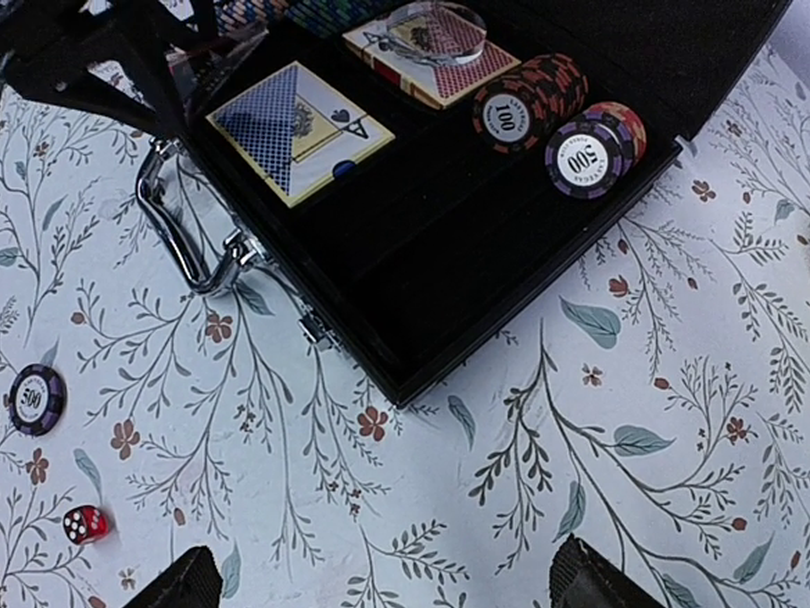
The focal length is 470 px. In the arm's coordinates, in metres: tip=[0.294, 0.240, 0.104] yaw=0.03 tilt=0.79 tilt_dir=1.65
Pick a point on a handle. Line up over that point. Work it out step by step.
Handle: at (175, 242)
Where the gripper would land: (397, 534)
Gap right in the image ≈ -0.111 m
Gap up in the image ≈ 0.140 m
Image right, in the arm's axes = (cos(yaw), sin(yaw)) = (cos(0.03), sin(0.03)) = (1.000, 0.030)
Image up, in the arm's axes = (-sin(yaw), cos(yaw)) = (-0.030, 1.000)
Move = gap right * image right + gap up * image up = -0.111 * (1.000, 0.030) + 0.140 * (-0.030, 1.000) = (-0.115, 0.137) m
New position = tip + move = (0.294, 0.240) + (-0.115, 0.137) = (0.179, 0.377) m
Distance to move = sqrt((-0.115)^2 + 0.137^2) = 0.179 m
Lined up already (within 0.02 m)? 0.179 >= 0.02, so no
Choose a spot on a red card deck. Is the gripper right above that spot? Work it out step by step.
Red card deck: at (455, 85)
Where the gripper would land: (397, 534)
Gap right in the image ≈ 0.041 m
Gap up in the image ≈ 0.220 m
Image right, in the arm's axes = (cos(yaw), sin(yaw)) = (cos(0.03), sin(0.03)) = (1.000, 0.030)
Image up, in the arm's axes = (-sin(yaw), cos(yaw)) = (-0.030, 1.000)
Move = gap right * image right + gap up * image up = 0.041 * (1.000, 0.030) + 0.220 * (-0.030, 1.000) = (0.034, 0.221) m
New position = tip + move = (0.294, 0.240) + (0.034, 0.221) = (0.328, 0.461) m
Distance to move = sqrt(0.034^2 + 0.221^2) = 0.224 m
Lined up (within 0.02 m)? 0.224 >= 0.02, so no
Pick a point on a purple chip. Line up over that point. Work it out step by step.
Purple chip: at (38, 399)
Where the gripper would land: (397, 534)
Gap right in the image ≈ -0.191 m
Gap up in the image ≈ 0.057 m
Image right, in the arm's axes = (cos(yaw), sin(yaw)) = (cos(0.03), sin(0.03)) = (1.000, 0.030)
Image up, in the arm's axes = (-sin(yaw), cos(yaw)) = (-0.030, 1.000)
Move = gap right * image right + gap up * image up = -0.191 * (1.000, 0.030) + 0.057 * (-0.030, 1.000) = (-0.193, 0.051) m
New position = tip + move = (0.294, 0.240) + (-0.193, 0.051) = (0.101, 0.291) m
Distance to move = sqrt((-0.193)^2 + 0.051^2) = 0.200 m
Lined up already (within 0.02 m)? 0.200 >= 0.02, so no
